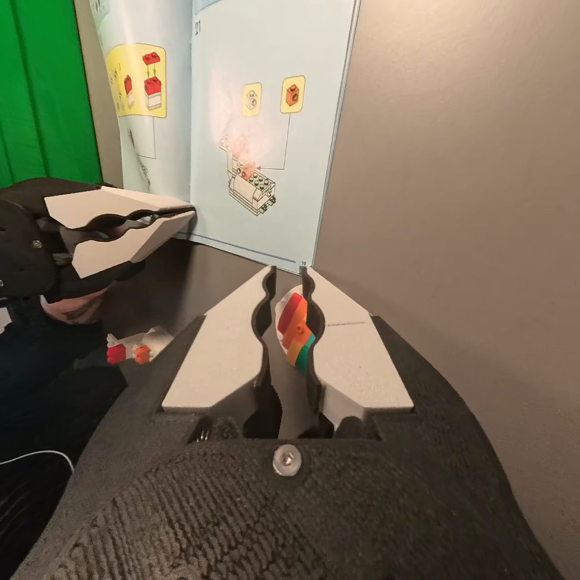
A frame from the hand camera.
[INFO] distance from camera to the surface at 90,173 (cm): 28.2
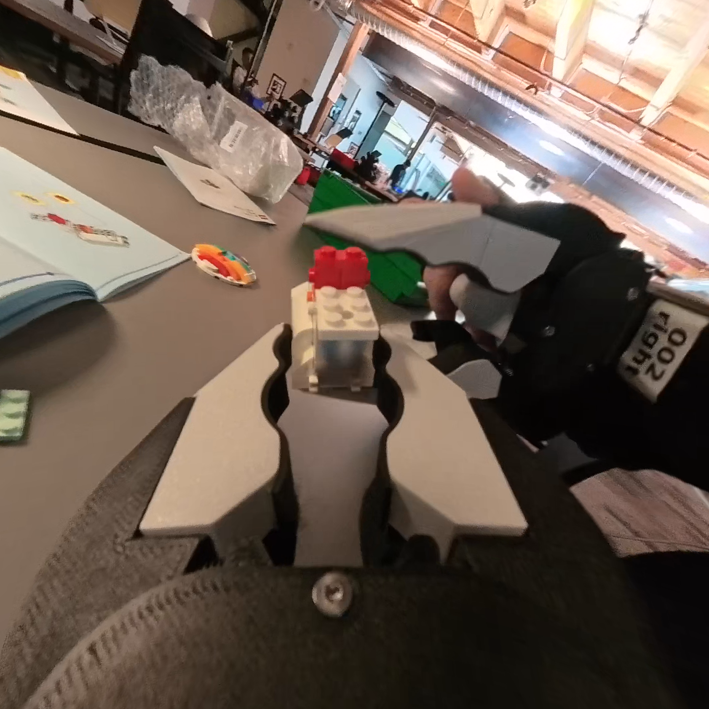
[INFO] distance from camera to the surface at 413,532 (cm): 7.1
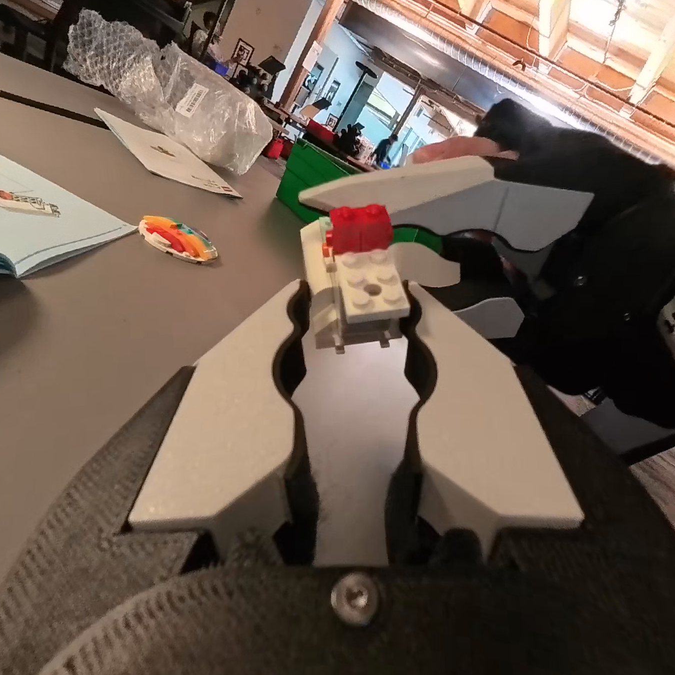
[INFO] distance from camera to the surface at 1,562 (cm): 12.3
